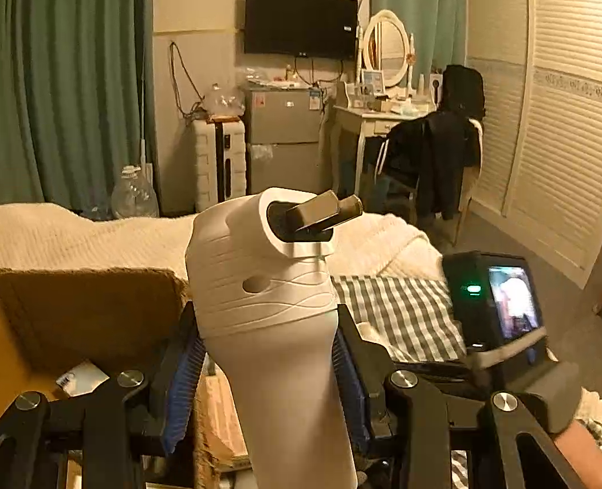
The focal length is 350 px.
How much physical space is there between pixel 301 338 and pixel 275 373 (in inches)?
0.48

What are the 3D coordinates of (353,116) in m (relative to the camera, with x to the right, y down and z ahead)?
(0.317, -0.744, 1.961)

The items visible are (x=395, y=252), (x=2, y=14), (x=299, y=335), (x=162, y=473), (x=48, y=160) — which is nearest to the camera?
(x=299, y=335)

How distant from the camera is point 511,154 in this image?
208.0 cm

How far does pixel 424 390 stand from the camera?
76 mm

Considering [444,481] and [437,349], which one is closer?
[444,481]

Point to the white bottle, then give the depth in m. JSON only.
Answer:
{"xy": [274, 347], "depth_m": 0.088}

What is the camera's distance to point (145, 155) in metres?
2.006

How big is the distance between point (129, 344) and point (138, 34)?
203.3 centimetres

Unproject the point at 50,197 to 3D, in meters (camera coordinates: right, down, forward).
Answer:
(-1.641, -0.293, 1.884)

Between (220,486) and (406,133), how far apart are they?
5.485 feet

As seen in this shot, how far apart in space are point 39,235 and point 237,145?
1357 millimetres

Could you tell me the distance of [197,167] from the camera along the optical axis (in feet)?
5.706

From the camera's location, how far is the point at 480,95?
215.2 cm

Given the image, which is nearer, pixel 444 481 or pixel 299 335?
pixel 444 481

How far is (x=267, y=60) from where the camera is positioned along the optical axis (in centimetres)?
193.6

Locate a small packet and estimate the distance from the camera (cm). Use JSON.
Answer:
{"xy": [82, 378], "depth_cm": 31.0}

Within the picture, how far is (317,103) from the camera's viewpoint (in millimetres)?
1834

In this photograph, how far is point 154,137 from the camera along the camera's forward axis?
1.964 metres
